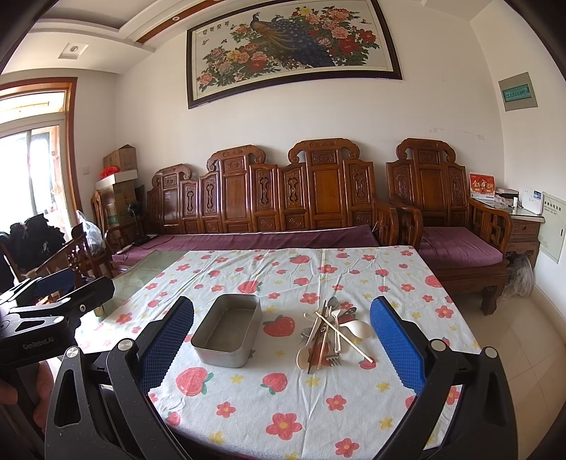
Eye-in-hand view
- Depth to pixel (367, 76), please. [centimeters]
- 120.5 cm
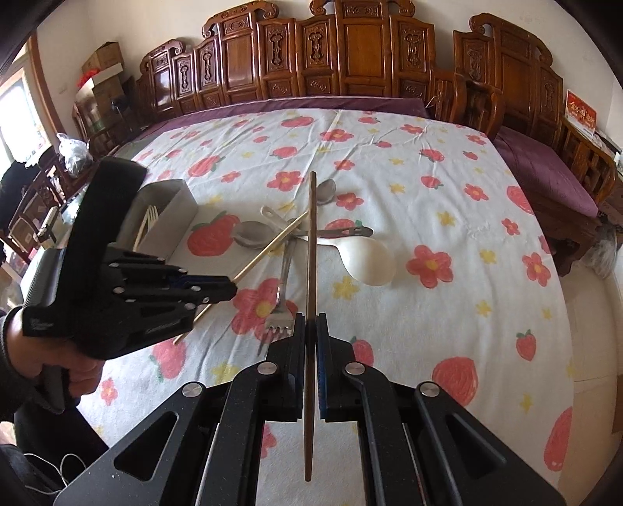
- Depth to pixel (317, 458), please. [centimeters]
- 14.3 cm
